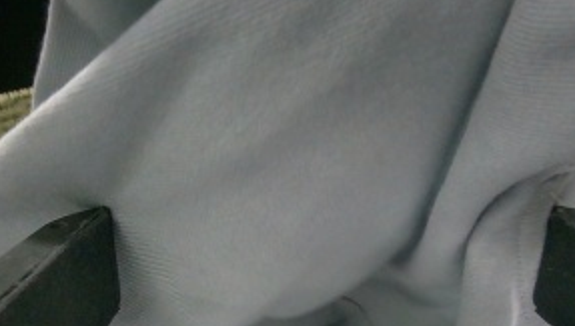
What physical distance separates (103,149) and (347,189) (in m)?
0.047

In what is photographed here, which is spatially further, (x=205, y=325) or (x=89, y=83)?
(x=205, y=325)

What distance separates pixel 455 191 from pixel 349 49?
0.035 metres

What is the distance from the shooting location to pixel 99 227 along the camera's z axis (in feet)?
0.277

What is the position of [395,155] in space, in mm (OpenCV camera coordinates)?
(21, -1, 86)

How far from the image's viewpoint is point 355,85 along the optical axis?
7.9 centimetres

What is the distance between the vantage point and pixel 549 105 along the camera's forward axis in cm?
7.3

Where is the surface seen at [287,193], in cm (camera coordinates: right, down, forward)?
(0.0, 0.6, 8.6)

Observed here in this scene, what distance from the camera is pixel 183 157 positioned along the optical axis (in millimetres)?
82

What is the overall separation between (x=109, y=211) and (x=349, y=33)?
5.9 centimetres

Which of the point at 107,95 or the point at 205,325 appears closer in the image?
the point at 107,95

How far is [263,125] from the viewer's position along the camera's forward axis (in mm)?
79

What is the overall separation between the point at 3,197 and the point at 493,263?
0.100m

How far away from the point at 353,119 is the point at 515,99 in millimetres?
27

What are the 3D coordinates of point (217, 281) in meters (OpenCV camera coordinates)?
(-0.015, 0.026, 0.093)

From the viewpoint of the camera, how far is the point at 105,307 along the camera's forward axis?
87 millimetres

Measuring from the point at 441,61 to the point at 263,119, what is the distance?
0.033 metres

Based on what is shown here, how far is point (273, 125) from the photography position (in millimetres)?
79

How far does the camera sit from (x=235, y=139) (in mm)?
80

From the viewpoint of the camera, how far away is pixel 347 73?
0.254ft
